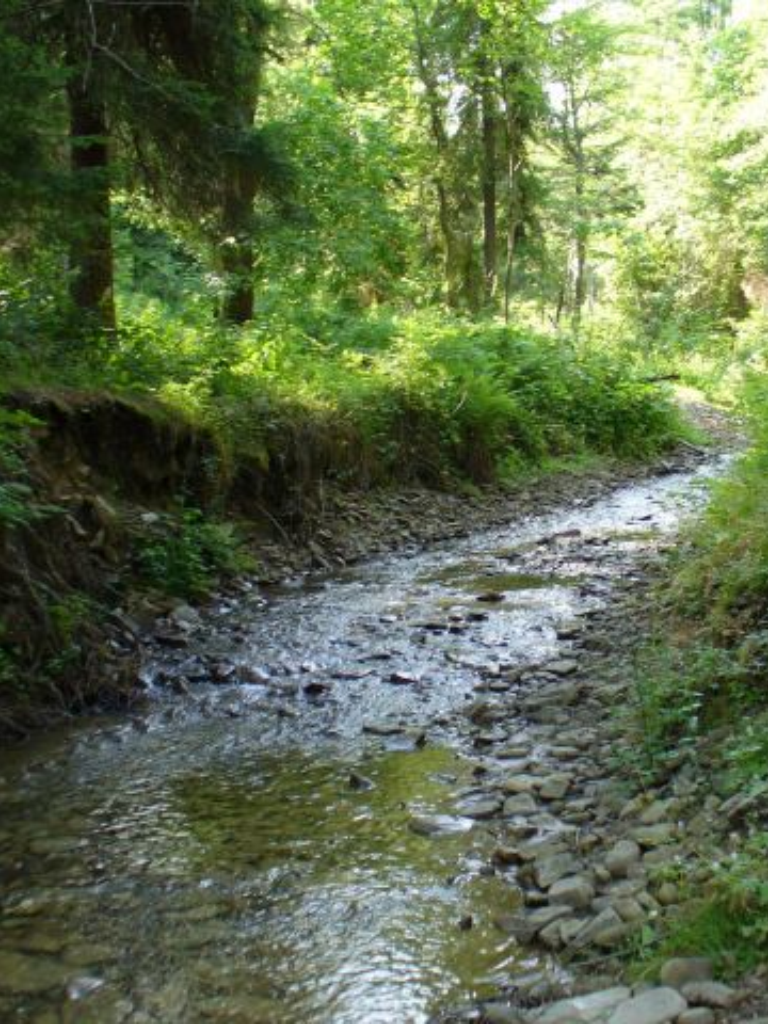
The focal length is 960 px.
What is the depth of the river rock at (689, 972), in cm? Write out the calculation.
Endpoints: (658, 973), (713, 972)
True size ≈ 18.3 cm
Size in pixels = √((713 - 658)² + (973 - 972)²) = 55 px
Depth = focal length · true size / size in pixels = 960 · 18.3 / 55 = 319.4 cm
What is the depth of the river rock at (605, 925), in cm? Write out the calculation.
Endpoints: (579, 946), (615, 910)
True size ≈ 19.3 cm
Size in pixels = √((615 - 579)² + (946 - 910)²) = 51 px
Depth = focal length · true size / size in pixels = 960 · 19.3 / 51 = 363.3 cm
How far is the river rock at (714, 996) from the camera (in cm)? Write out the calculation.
Endpoints: (680, 991), (740, 997)
True size ≈ 18.9 cm
Size in pixels = √((740 - 680)² + (997 - 991)²) = 60 px
Depth = focal length · true size / size in pixels = 960 · 18.9 / 60 = 302.4 cm
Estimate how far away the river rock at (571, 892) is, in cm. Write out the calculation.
Endpoints: (546, 893), (595, 893)
True size ≈ 20.1 cm
Size in pixels = 595 - 546 = 49 px
Depth = focal length · true size / size in pixels = 960 · 20.1 / 49 = 393.8 cm
